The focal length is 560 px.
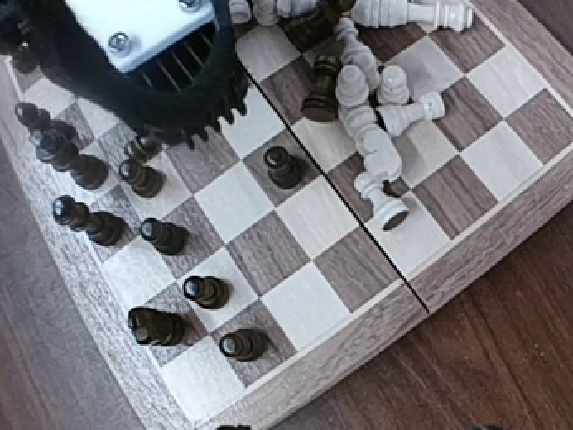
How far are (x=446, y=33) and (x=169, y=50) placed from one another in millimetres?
170

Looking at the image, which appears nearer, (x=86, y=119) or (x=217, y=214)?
(x=217, y=214)

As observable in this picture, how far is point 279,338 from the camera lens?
0.254m

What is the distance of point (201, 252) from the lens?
27.0 cm

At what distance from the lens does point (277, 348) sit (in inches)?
9.98

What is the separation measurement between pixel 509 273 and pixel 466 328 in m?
0.035

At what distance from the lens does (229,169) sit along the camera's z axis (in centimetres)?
27.7

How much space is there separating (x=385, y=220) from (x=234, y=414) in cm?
11.3

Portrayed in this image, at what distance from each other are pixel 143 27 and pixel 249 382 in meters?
0.163

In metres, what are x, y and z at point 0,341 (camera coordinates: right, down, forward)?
(-0.172, 0.079, 0.306)

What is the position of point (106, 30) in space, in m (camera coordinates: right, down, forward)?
(-0.057, -0.055, 0.162)

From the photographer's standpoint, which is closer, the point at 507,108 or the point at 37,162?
the point at 507,108

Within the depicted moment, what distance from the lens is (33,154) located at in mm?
302

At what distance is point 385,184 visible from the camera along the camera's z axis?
0.852ft

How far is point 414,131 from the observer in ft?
0.870

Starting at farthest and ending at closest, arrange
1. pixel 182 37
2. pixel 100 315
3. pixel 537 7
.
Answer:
pixel 537 7 → pixel 100 315 → pixel 182 37

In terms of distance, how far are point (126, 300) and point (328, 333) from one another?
101 mm

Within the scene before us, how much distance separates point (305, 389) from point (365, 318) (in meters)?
0.042

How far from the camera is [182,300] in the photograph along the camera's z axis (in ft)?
0.875

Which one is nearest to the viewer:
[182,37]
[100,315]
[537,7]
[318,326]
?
[182,37]

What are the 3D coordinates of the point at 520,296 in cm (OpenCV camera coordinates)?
(11.6, 4.3, 26.2)

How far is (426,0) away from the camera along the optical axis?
281mm

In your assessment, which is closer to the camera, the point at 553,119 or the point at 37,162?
the point at 553,119
